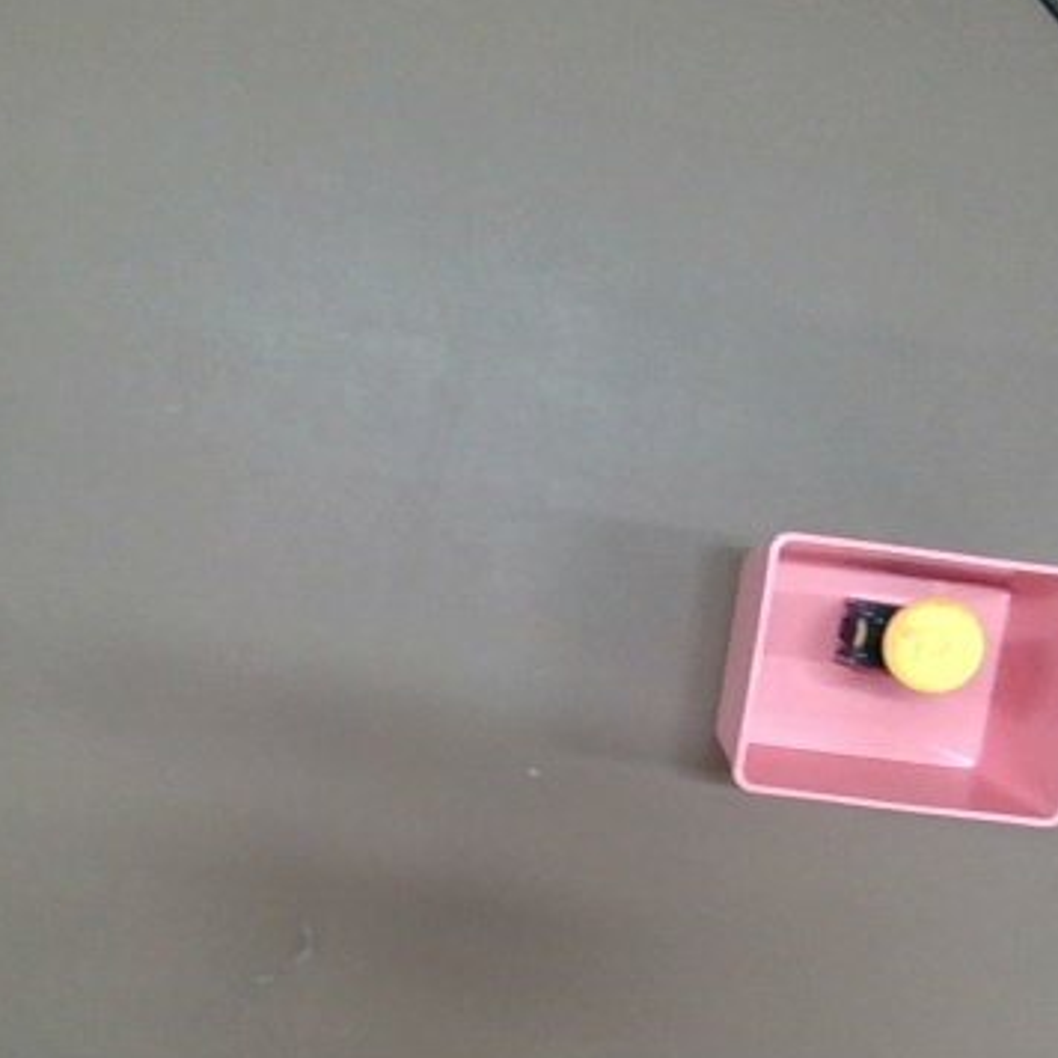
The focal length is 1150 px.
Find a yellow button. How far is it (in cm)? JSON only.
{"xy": [931, 643], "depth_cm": 46.1}
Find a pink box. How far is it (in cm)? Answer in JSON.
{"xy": [812, 726], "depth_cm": 54.9}
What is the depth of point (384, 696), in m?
0.548
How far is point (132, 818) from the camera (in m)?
0.557
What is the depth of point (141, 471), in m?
0.531
